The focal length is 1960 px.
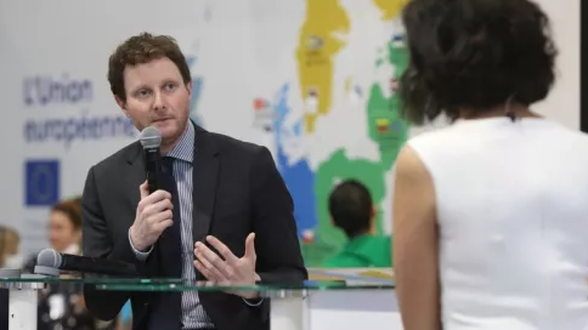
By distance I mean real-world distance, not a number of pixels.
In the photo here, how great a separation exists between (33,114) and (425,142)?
8.75m

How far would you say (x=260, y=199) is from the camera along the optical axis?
4618mm

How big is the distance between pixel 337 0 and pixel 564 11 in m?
1.27

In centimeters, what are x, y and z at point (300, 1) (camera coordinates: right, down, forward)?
(4, -86, 1036)

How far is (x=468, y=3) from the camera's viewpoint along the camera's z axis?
2960 millimetres

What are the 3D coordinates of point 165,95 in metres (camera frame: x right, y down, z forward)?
(-0.31, -0.17, 4.71)

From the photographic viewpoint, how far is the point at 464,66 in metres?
2.96

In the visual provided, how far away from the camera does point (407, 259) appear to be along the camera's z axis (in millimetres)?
2873

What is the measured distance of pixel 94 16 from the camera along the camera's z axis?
11.2m

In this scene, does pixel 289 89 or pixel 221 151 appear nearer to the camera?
pixel 221 151

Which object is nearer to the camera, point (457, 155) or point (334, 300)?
point (457, 155)

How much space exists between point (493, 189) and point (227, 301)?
157cm

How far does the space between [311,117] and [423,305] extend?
735 cm

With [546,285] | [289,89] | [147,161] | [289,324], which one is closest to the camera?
[546,285]

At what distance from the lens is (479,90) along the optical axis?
2993 millimetres

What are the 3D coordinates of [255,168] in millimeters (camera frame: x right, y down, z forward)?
(-91, 7, 4666)

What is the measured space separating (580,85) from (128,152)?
5.00m

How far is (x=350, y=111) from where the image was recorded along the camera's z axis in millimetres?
10098

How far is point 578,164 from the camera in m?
2.88

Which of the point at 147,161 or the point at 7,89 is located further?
the point at 7,89

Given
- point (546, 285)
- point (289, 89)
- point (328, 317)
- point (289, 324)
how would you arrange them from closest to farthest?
1. point (546, 285)
2. point (289, 324)
3. point (328, 317)
4. point (289, 89)

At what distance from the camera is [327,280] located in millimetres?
3418

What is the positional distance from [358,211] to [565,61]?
132 centimetres
